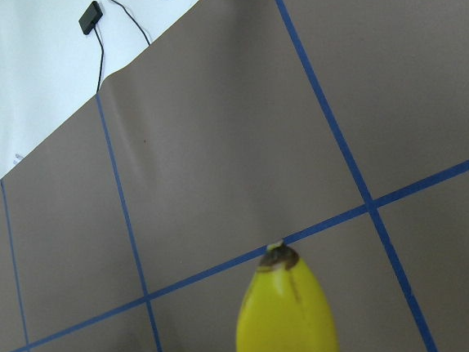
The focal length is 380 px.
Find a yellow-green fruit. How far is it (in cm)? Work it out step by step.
Position in the image: (286, 331)
Endpoints: (240, 311), (330, 311)
Apparent span = 330 - 240 = 90 px
Actual span ~ 3.2 cm
Depth = focal length * actual span / apparent span = 380 * 3.2 / 90 = 13.5 cm
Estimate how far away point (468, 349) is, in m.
0.37
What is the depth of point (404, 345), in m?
0.41
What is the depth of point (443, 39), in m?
0.40
